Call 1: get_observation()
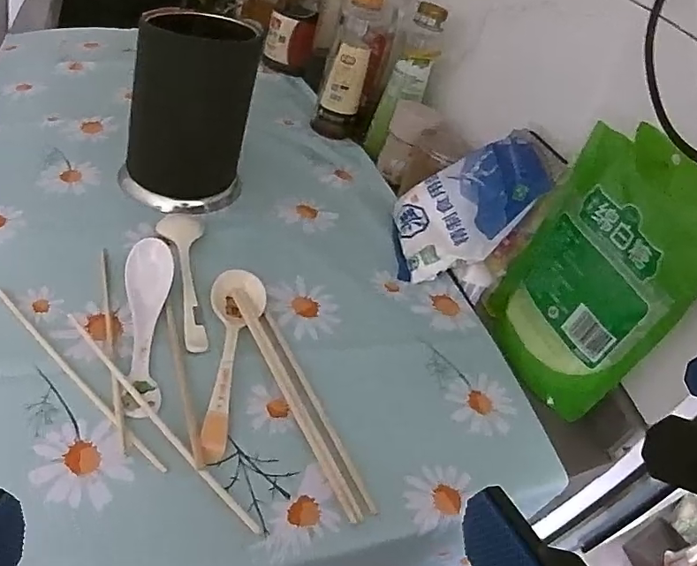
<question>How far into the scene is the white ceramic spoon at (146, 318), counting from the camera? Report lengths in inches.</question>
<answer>14.5</answer>
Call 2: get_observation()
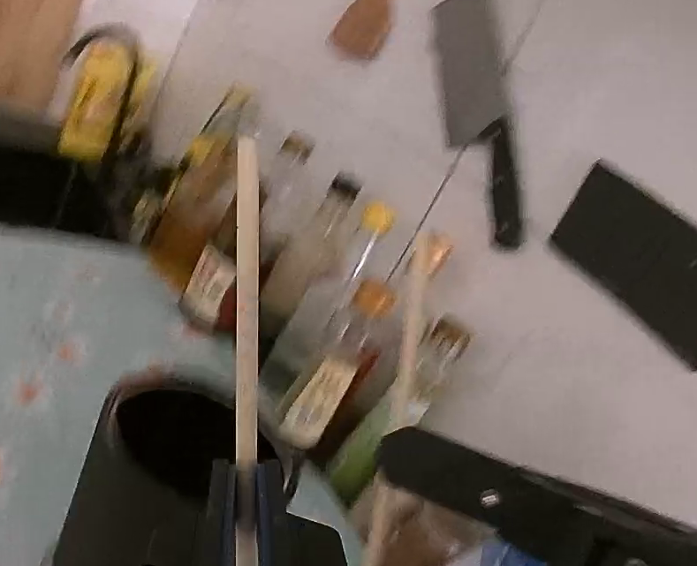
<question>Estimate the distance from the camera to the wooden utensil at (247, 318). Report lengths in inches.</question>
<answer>5.0</answer>
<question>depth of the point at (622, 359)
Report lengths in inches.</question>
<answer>15.9</answer>
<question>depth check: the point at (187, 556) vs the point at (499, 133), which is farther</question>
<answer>point at (499, 133)</answer>
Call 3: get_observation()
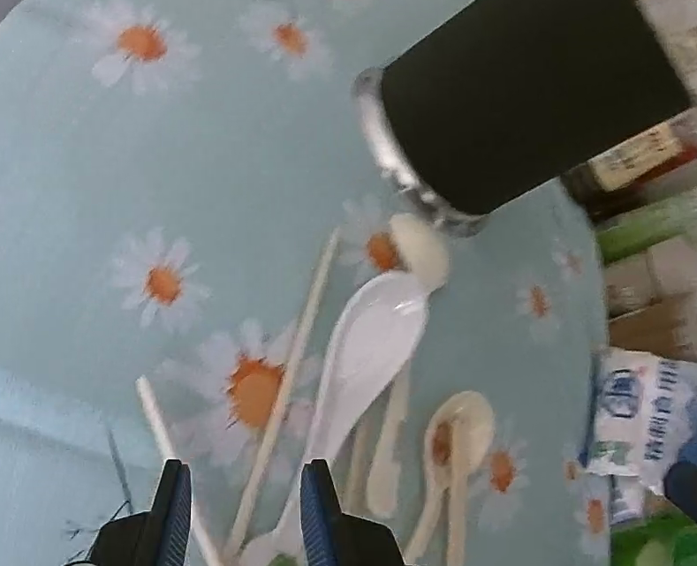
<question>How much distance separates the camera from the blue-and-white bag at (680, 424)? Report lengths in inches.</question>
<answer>14.0</answer>
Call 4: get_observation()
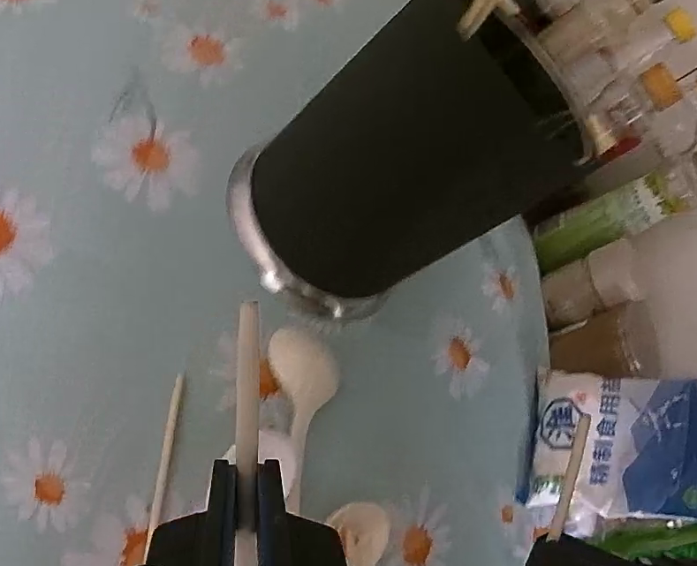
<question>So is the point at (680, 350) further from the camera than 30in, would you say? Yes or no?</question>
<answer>No</answer>
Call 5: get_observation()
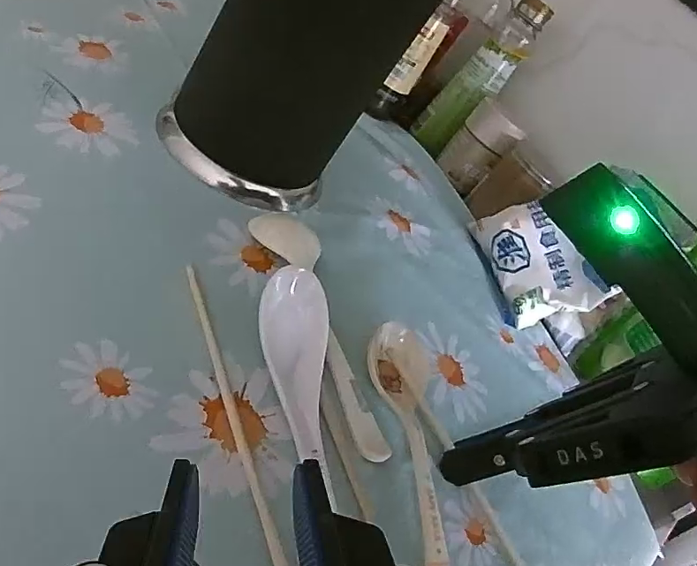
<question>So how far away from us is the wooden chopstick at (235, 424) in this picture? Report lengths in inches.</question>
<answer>8.3</answer>
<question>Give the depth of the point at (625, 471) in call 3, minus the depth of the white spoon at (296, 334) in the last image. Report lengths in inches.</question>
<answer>4.2</answer>
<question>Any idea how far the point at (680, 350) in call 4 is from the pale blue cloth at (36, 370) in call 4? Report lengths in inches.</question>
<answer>18.5</answer>
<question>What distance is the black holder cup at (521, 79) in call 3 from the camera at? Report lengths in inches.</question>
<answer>9.5</answer>
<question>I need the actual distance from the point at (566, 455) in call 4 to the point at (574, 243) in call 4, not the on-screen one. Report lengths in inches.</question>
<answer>7.4</answer>
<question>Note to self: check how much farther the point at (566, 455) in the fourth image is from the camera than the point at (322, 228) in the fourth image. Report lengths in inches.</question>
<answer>4.0</answer>
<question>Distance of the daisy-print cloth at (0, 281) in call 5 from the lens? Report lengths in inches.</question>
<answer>7.5</answer>
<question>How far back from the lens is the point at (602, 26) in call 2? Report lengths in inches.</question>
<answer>17.2</answer>
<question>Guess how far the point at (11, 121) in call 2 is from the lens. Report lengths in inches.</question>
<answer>36.3</answer>
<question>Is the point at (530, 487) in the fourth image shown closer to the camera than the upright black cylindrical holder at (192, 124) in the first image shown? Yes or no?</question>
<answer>Yes</answer>
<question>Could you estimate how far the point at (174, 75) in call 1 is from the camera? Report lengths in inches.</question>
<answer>15.7</answer>
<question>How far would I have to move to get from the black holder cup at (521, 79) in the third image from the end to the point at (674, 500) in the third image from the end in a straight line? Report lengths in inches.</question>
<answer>8.0</answer>
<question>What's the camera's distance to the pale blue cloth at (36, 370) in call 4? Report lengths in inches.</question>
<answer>7.8</answer>
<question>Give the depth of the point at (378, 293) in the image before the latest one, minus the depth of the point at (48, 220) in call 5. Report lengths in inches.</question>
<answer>3.8</answer>
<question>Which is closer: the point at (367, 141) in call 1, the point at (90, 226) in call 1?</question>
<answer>point at (90, 226) in call 1</answer>
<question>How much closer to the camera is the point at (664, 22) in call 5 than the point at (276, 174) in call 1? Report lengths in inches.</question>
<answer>6.2</answer>
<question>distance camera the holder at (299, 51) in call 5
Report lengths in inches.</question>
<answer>10.6</answer>
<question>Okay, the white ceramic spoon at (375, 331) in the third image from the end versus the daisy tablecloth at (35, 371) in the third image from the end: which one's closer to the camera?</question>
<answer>daisy tablecloth</answer>
